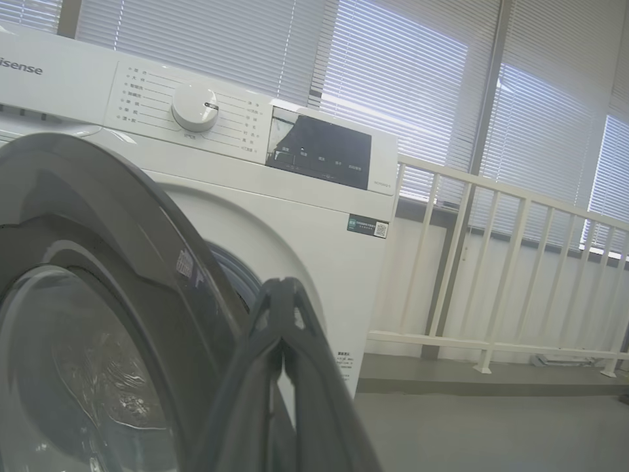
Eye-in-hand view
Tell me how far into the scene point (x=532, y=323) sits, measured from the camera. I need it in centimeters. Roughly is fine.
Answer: ~166 cm
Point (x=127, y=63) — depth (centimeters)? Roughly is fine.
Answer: ~35 cm
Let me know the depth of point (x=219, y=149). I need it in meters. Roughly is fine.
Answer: ~0.39 m
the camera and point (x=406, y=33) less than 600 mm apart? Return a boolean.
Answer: False
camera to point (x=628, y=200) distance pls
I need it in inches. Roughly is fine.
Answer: ~78 in
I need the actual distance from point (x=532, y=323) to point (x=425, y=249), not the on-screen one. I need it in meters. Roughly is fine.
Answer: ~0.71 m
